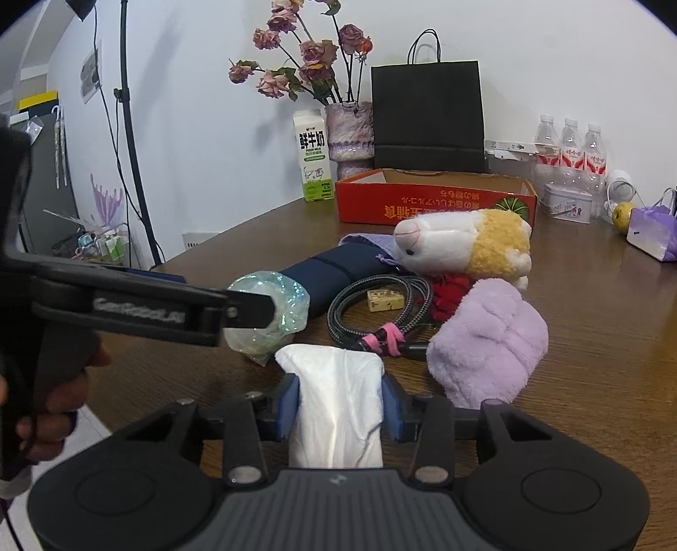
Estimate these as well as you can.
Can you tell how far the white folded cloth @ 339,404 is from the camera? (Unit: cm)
11.9 centimeters
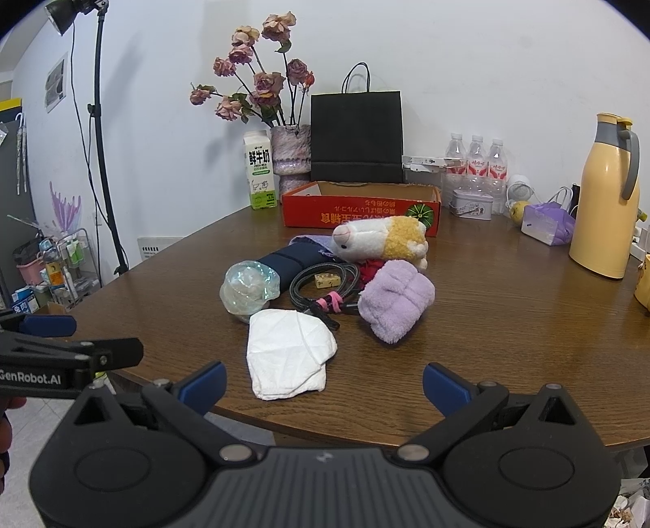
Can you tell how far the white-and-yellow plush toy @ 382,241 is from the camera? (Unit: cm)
34.8 centimeters
